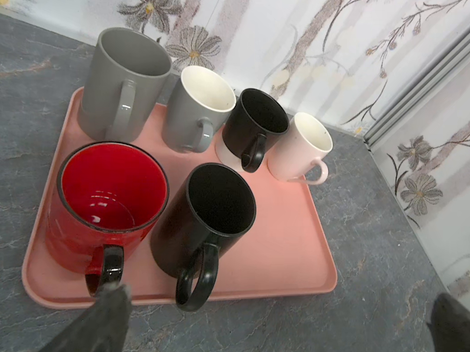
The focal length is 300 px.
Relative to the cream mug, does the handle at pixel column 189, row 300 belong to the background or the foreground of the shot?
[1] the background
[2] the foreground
2
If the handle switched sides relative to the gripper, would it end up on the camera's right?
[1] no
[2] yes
2
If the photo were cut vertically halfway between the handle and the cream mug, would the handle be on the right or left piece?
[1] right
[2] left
2
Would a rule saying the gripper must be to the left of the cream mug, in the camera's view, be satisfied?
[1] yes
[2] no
1
